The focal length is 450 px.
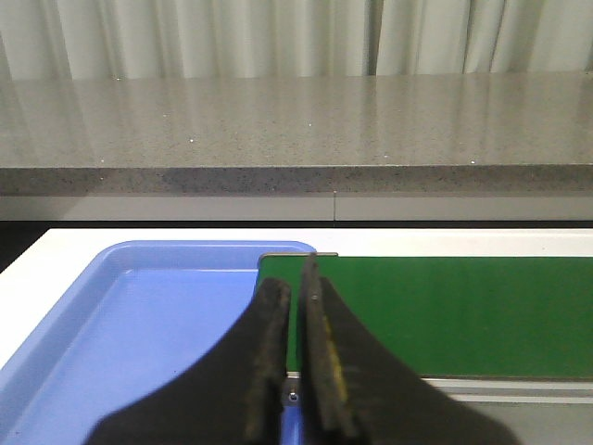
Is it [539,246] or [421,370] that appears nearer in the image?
[421,370]

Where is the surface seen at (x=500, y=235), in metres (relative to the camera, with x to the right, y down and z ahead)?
(0.268, 0.045, 0.602)

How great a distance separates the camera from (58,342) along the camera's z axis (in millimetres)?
424

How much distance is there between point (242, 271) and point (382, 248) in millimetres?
183

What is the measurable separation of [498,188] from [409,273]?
0.837ft

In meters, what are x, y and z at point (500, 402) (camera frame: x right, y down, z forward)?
(0.141, 0.139, 0.318)

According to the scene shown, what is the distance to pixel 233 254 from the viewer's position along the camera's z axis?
21.09 inches

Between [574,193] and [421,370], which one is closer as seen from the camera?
[421,370]

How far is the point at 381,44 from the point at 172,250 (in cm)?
80.2

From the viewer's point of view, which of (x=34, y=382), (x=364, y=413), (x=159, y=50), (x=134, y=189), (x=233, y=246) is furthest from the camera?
(x=159, y=50)

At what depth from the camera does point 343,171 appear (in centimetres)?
59.8

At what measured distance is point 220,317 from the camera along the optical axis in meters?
0.468

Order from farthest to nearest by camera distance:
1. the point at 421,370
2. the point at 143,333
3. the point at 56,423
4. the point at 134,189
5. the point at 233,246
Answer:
1. the point at 134,189
2. the point at 233,246
3. the point at 143,333
4. the point at 56,423
5. the point at 421,370

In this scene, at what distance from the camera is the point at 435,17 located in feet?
3.521

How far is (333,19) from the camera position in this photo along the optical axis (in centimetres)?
111.5

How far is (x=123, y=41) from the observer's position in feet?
3.621

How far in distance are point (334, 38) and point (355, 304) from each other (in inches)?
35.25

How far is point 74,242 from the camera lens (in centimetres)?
61.8

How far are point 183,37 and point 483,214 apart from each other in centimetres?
83.1

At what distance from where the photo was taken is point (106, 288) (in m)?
0.510

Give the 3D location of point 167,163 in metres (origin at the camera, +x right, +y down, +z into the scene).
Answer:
(-0.177, -0.052, 0.619)

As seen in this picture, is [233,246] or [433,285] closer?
[433,285]

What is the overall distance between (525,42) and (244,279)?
3.231 ft
